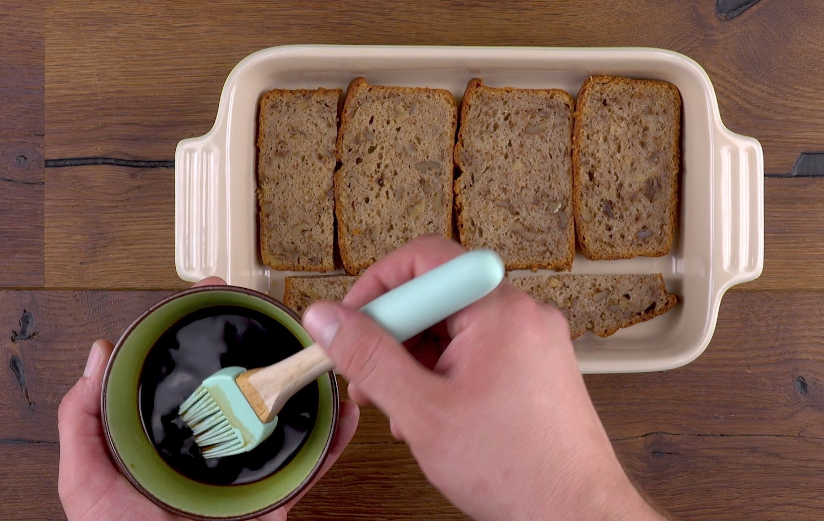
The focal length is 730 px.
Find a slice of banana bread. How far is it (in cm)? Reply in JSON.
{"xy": [392, 170], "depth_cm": 44.8}
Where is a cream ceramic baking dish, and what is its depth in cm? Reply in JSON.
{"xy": [702, 190], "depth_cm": 43.4}
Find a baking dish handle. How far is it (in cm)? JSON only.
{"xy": [737, 209], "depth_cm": 42.6}
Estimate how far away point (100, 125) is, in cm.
45.7
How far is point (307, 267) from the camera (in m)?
0.45
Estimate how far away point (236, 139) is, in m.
0.42
